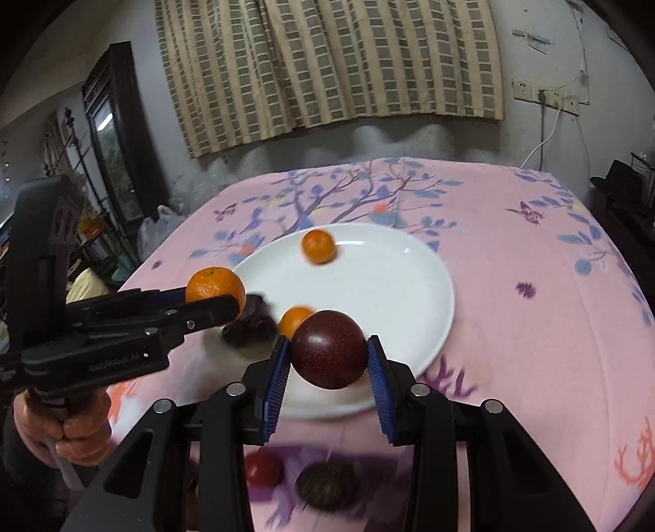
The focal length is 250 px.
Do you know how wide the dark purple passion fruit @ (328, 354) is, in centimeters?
3.9 centimeters
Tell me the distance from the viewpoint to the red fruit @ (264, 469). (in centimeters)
13.6 centimeters
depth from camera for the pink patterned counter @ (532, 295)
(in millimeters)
208 millimeters
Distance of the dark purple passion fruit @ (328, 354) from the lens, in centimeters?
11.0 centimeters
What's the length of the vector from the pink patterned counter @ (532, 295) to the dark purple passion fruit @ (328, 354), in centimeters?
24.3 centimeters
